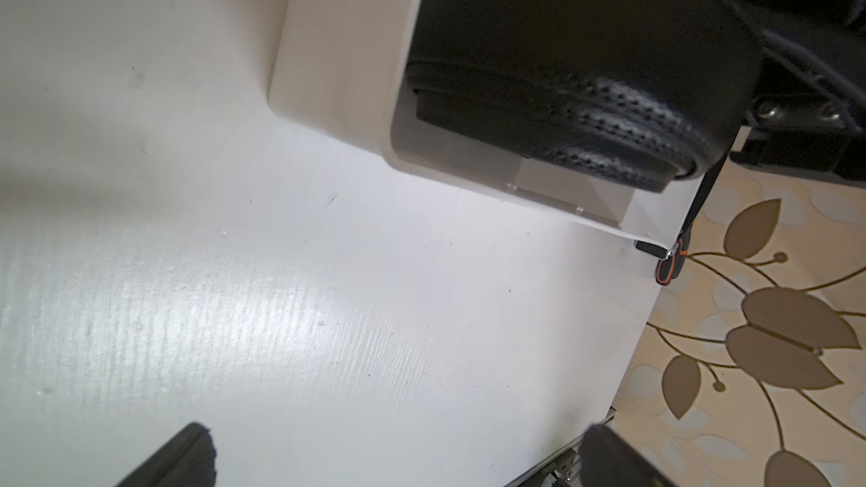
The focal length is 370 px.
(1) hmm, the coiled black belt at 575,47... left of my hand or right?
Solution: right
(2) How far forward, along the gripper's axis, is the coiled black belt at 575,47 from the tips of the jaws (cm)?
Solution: 3.9 centimetres
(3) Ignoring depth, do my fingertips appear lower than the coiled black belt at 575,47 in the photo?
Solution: yes
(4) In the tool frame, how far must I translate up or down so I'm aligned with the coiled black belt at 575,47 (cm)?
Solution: 8.5 centimetres up
